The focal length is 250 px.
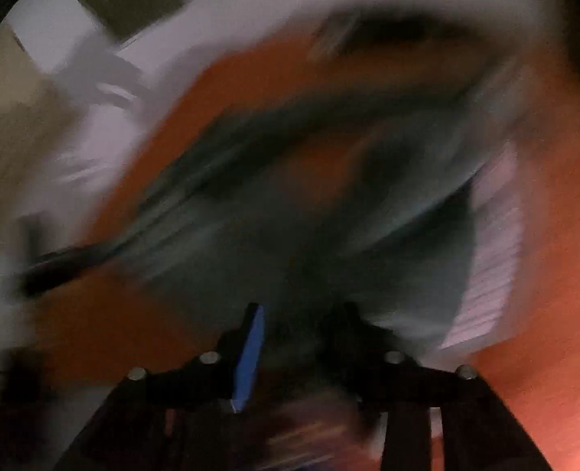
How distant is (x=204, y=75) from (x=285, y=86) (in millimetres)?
785

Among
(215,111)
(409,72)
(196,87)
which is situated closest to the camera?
(409,72)

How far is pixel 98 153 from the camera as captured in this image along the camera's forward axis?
2.458 feet

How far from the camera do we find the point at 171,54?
898mm

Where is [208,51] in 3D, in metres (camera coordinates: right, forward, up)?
(-0.466, 1.070, 1.033)

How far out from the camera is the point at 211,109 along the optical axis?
2.304 feet

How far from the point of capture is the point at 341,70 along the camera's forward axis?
0.488 meters

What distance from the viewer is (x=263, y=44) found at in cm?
91.1

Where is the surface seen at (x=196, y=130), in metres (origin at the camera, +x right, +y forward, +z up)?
(-0.281, 0.667, 0.316)

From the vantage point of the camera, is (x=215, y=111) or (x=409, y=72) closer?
(x=409, y=72)

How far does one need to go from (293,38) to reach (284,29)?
321 millimetres

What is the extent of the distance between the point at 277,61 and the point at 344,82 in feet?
1.229

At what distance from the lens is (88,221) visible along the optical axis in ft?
2.480

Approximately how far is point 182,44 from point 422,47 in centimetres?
114.7

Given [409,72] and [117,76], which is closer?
[409,72]

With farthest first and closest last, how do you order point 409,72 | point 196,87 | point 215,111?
point 196,87 → point 215,111 → point 409,72

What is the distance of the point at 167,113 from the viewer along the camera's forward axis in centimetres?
98.7

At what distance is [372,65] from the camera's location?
455 mm

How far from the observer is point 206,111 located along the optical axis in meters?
0.716

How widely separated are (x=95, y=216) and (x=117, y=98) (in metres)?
0.507

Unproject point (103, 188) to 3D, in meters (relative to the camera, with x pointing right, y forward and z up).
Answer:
(-0.760, 0.796, 0.199)

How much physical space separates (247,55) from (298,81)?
58.7cm
